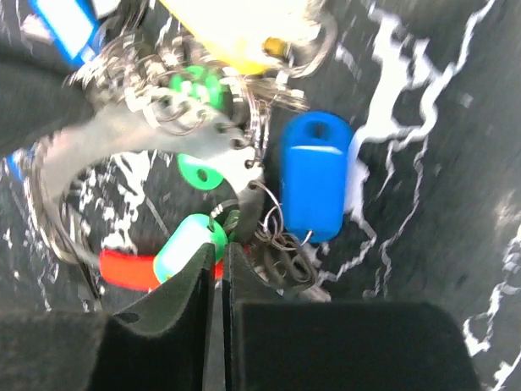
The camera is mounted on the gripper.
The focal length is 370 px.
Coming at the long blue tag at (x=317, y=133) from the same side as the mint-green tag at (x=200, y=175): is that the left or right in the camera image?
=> left
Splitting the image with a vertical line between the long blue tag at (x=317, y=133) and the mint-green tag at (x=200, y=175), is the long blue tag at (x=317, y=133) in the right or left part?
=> right
